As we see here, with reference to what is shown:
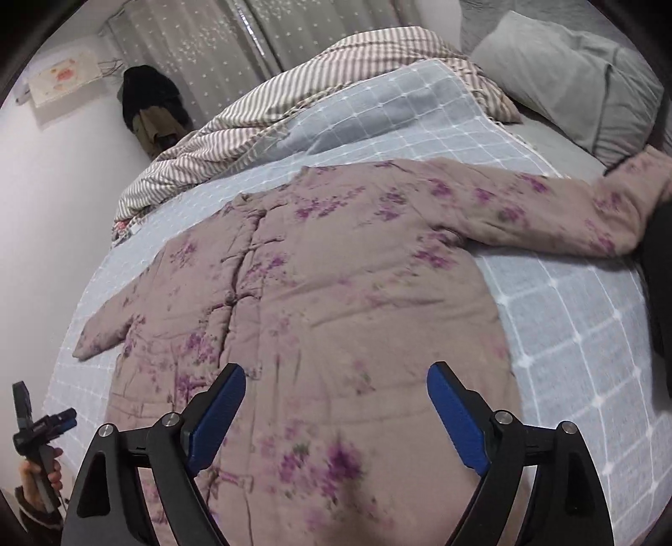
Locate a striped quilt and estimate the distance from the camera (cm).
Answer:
(294,97), 56.4 cm

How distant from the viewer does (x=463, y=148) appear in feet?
1.361

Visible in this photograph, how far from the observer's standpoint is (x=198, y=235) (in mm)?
466

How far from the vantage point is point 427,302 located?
8.91 inches

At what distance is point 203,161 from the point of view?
0.722 m

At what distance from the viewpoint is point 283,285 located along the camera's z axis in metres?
0.304

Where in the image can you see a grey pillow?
(567, 72)

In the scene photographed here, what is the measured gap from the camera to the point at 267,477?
17.2 centimetres

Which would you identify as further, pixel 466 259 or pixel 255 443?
pixel 466 259

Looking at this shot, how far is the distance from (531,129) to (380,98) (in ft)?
1.297

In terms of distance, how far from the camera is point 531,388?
183 mm

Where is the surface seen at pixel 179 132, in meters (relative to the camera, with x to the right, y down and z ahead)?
(-1.377, -1.430, 1.626)

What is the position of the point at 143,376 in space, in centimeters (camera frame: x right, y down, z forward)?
(-28.8, 11.8, 29.3)

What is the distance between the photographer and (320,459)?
0.550 feet

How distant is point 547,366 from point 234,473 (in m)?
0.322

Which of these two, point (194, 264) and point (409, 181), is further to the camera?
point (194, 264)

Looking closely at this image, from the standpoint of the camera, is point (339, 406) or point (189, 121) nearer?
point (339, 406)

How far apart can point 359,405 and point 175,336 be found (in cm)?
28.6

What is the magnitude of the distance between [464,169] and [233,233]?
15.68 inches
